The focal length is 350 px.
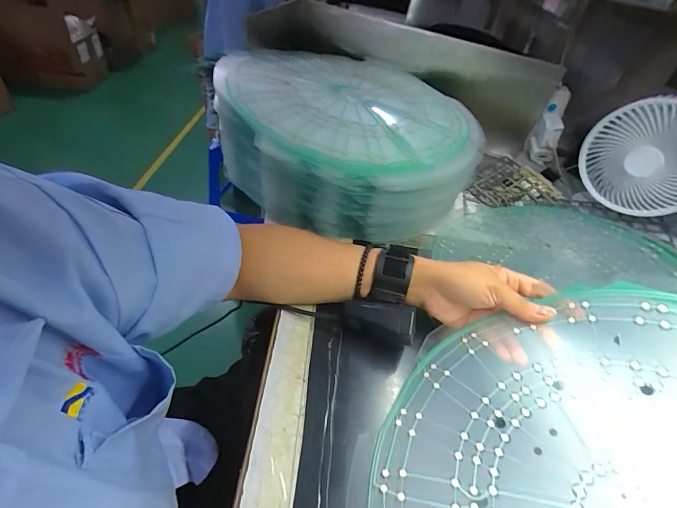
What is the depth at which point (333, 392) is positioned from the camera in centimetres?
31.3

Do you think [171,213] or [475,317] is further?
[475,317]

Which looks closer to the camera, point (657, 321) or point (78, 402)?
point (78, 402)

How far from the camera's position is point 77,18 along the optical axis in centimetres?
207.8

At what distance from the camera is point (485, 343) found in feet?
1.069

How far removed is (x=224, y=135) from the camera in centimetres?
46.8

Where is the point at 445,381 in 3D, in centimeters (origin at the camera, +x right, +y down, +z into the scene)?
(9.7, 11.6, 31.4)

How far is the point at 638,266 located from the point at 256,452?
20.46 inches

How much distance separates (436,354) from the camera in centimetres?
33.3

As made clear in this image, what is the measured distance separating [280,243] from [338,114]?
0.659 ft

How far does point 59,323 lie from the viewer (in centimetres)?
18.2

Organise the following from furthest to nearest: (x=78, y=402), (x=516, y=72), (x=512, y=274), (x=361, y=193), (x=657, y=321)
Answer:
(x=516, y=72)
(x=361, y=193)
(x=512, y=274)
(x=657, y=321)
(x=78, y=402)

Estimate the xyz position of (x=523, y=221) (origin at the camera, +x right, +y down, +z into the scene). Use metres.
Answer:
(0.280, -0.050, 0.524)

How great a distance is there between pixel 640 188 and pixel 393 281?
0.379 metres

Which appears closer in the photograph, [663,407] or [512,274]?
[663,407]

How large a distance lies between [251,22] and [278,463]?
614 mm

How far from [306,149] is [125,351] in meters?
0.265

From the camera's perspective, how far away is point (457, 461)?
26.7 cm

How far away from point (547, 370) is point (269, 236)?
0.280 m

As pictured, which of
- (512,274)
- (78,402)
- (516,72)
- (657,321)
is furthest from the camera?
(516,72)

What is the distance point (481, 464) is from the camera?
0.263 metres

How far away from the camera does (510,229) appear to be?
51.7 centimetres

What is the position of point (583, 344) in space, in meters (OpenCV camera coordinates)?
(0.212, 0.078, 0.299)
